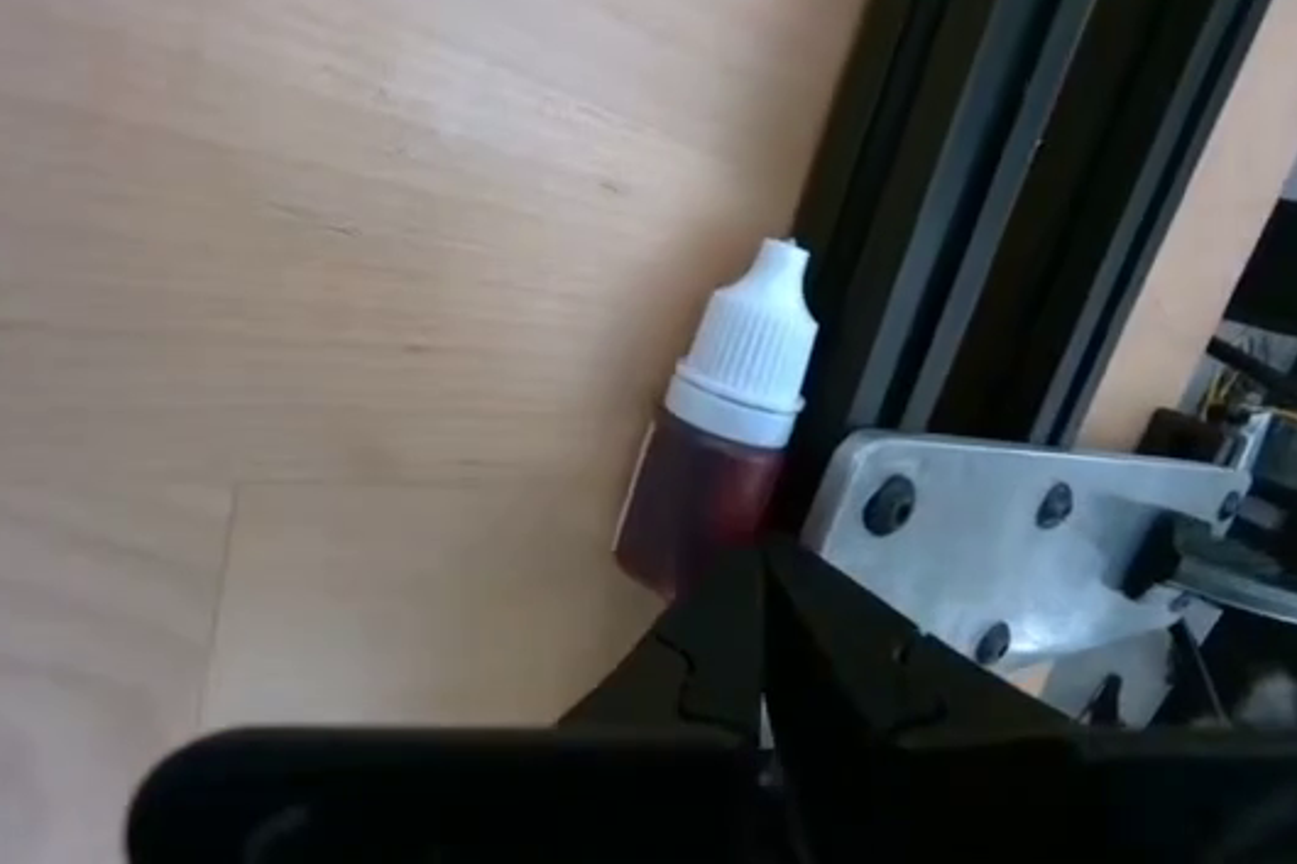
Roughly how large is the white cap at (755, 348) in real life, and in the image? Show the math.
Real span ~ 2.8 cm
Edge pixels: (719, 434), (799, 247)
Apparent span = sqrt((799 - 719)**2 + (434 - 247)**2) = 203 px
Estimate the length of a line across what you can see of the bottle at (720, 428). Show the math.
Real span ~ 5.2 cm
Edge pixels: (663, 594), (787, 241)
Apparent span = sqrt((787 - 663)**2 + (594 - 241)**2) = 374 px
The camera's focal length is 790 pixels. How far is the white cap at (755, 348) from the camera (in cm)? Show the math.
Depth = focal length * real span / apparent span = 790 * 2.8 / 203 = 10.9 cm
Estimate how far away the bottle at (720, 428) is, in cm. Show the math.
Depth = focal length * real span / apparent span = 790 * 5.2 / 374 = 11.0 cm
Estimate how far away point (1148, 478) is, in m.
0.171
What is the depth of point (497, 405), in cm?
10.1
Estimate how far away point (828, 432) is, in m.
0.116
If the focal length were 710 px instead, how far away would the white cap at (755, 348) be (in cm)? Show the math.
Depth = focal length * real span / apparent span = 710 * 2.8 / 203 = 9.8 cm
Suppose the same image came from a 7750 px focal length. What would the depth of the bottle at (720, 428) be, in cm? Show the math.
Depth = focal length * real span / apparent span = 7750 * 5.2 / 374 = 107.8 cm
